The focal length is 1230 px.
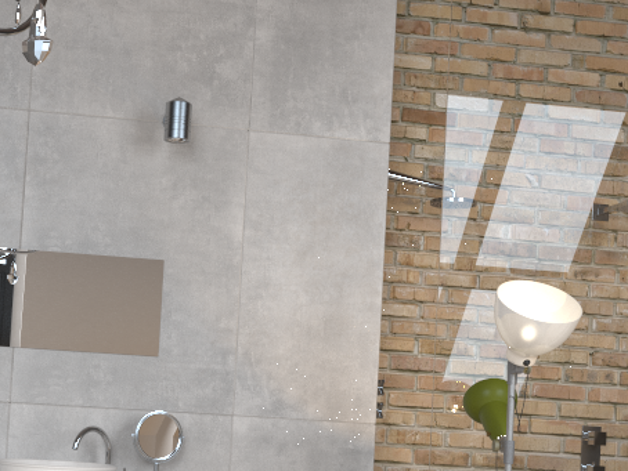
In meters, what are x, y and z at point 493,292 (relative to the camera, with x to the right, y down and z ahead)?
(0.62, 0.20, 4.40)

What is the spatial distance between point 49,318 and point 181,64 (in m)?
1.13

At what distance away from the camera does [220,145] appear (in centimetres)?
488

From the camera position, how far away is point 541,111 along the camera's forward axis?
14.9 feet

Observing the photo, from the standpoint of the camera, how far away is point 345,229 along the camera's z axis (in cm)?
496

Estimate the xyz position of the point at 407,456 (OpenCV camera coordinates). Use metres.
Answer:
(0.40, 0.96, 5.34)

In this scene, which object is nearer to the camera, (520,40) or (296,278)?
(520,40)

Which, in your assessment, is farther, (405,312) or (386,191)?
(405,312)

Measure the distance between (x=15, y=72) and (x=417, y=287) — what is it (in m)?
1.96

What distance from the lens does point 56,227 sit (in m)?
4.67

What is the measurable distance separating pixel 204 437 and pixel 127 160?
44.0 inches

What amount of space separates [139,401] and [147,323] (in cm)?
30

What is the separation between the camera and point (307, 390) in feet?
15.9

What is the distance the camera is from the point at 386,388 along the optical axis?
536 centimetres

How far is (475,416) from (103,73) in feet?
6.39

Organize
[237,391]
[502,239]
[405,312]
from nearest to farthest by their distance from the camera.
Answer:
[502,239], [237,391], [405,312]

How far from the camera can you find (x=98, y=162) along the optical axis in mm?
4747

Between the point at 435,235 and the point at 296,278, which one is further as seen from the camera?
the point at 435,235

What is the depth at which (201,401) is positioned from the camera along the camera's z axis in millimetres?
4722

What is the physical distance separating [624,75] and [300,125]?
3.98 feet

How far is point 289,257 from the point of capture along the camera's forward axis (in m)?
4.89

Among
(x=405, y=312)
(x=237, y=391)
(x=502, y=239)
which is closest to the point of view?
(x=502, y=239)

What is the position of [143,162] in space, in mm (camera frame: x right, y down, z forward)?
(-666, -287, 4789)
